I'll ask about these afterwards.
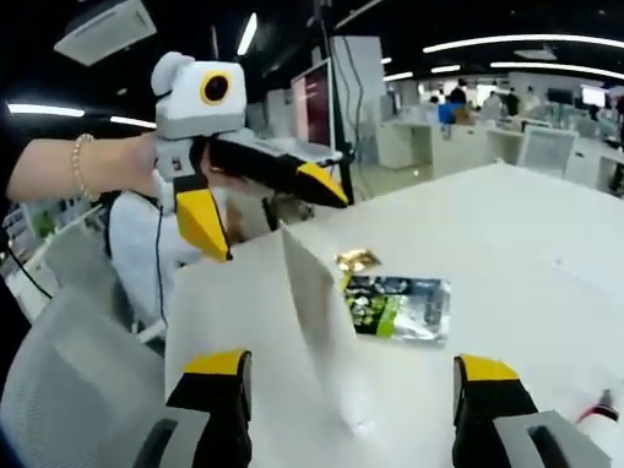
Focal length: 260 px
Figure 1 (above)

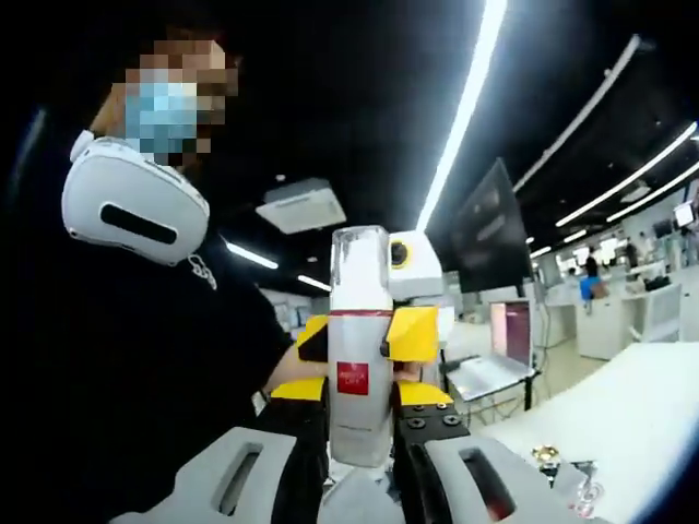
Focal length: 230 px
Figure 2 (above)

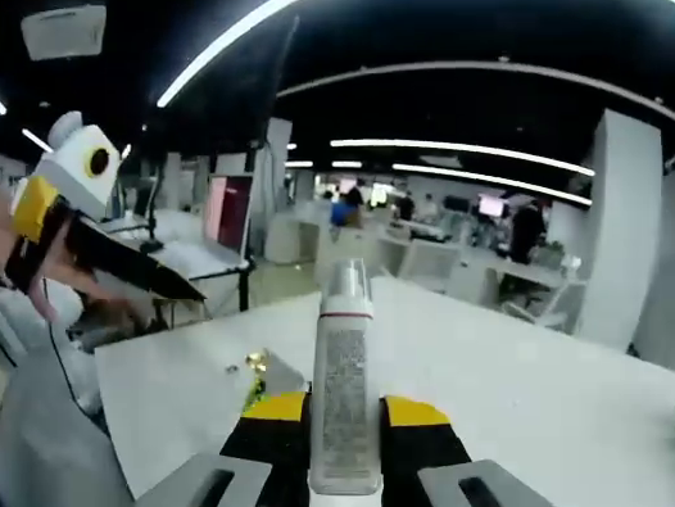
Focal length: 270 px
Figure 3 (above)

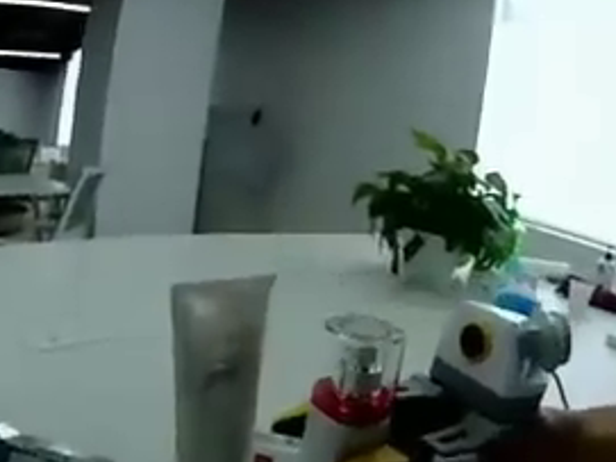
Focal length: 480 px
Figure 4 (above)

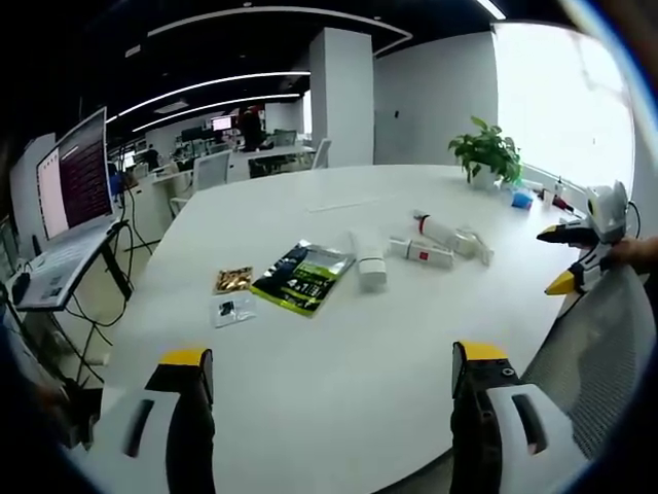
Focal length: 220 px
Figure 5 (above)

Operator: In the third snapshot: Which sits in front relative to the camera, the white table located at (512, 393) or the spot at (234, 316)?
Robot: the white table located at (512, 393)
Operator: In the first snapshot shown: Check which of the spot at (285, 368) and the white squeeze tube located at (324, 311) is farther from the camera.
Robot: the spot at (285, 368)
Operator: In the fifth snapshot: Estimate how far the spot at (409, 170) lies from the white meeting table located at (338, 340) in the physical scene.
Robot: 110.1cm
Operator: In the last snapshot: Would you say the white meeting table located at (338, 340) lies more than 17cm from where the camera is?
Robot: yes
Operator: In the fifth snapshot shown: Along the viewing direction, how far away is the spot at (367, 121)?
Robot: 279.6cm
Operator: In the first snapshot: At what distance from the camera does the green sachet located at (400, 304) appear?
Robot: 30.5cm
